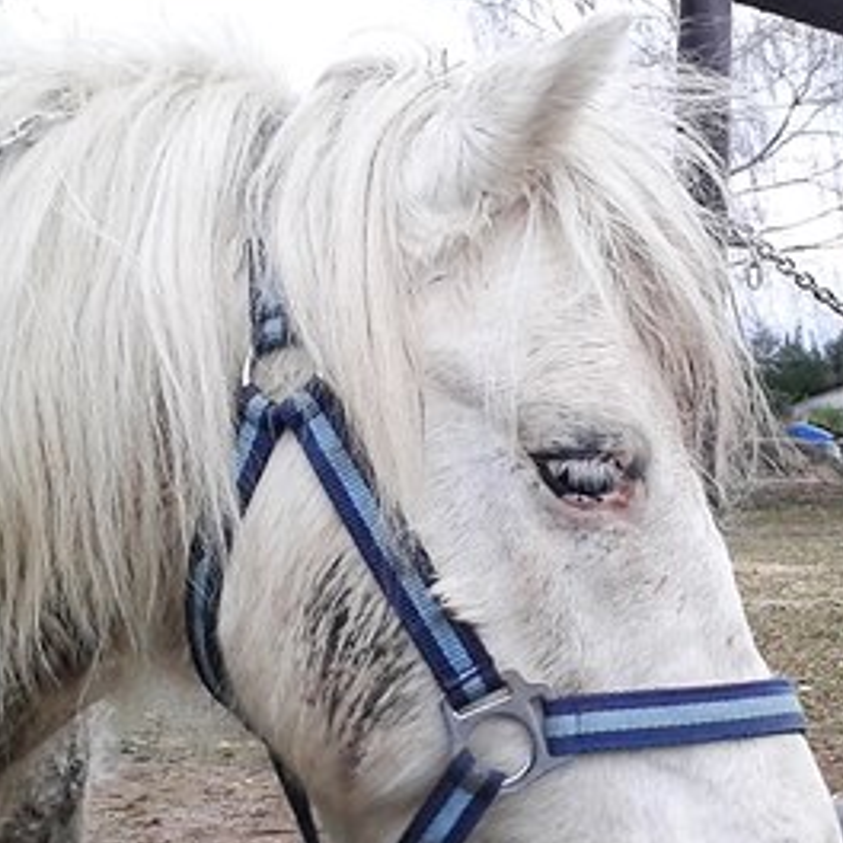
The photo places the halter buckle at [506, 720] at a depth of 1.20 meters.
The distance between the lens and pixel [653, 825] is 1.20 meters.
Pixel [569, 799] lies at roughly 1.20 meters from the camera.
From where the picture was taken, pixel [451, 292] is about 1.26 meters away.
